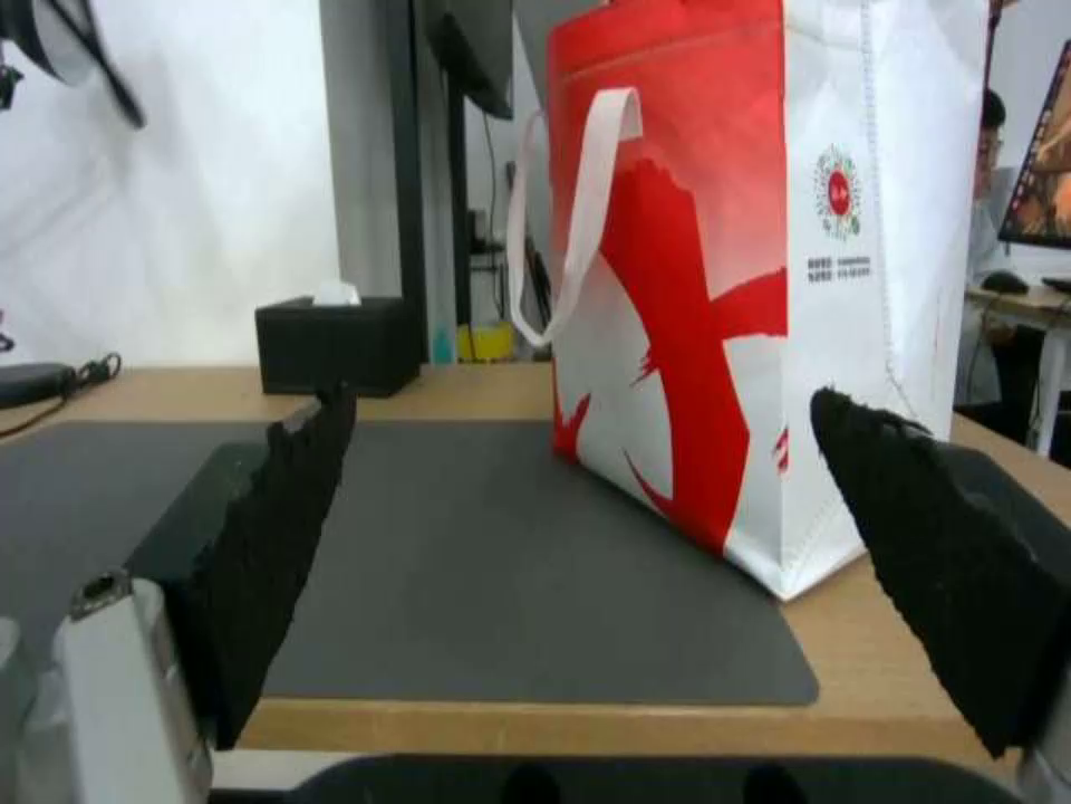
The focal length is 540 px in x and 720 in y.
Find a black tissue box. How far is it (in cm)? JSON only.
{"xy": [363, 344], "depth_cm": 74.3}
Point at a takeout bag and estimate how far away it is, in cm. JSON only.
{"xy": [764, 158], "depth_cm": 32.0}
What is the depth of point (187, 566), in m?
0.072
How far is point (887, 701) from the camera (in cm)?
29.5
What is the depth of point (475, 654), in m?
0.330
